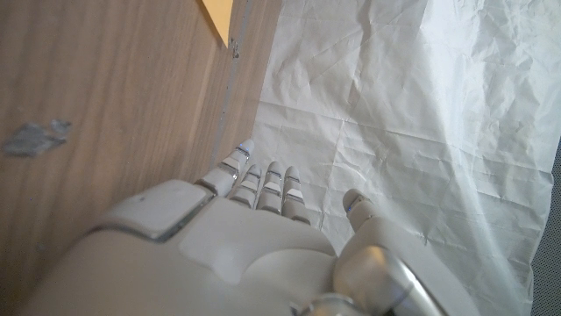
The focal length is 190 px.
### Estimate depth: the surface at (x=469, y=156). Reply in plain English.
The z-distance from the camera to the surface at (x=469, y=156) is 0.515 meters.

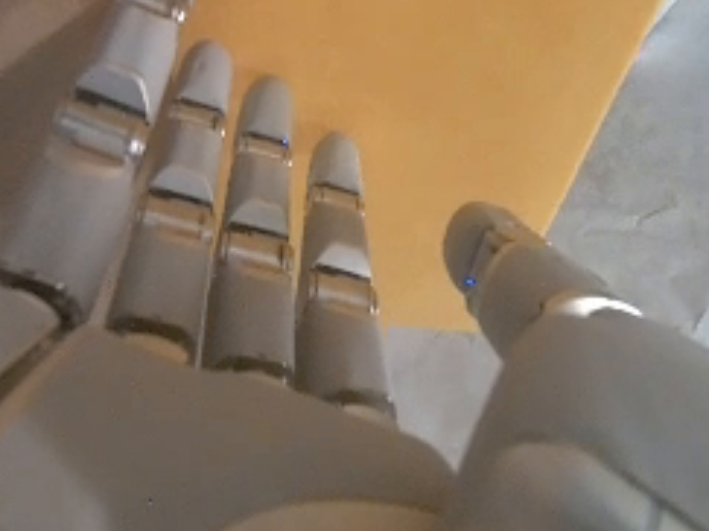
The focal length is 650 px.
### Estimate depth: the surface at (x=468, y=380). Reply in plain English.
The z-distance from the camera to the surface at (x=468, y=380) is 0.545 meters.

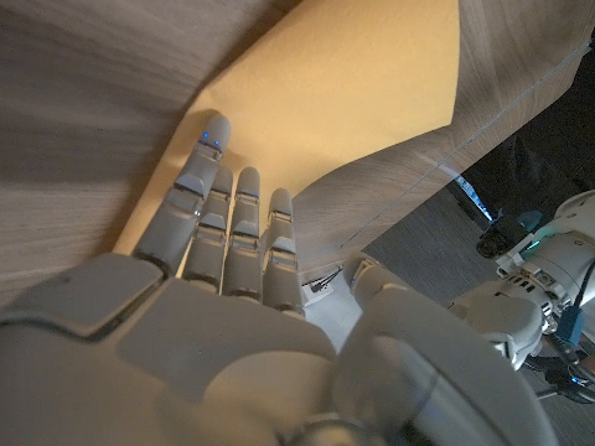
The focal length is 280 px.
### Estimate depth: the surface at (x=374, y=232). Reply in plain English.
The z-distance from the camera to the surface at (x=374, y=232) is 0.703 meters.

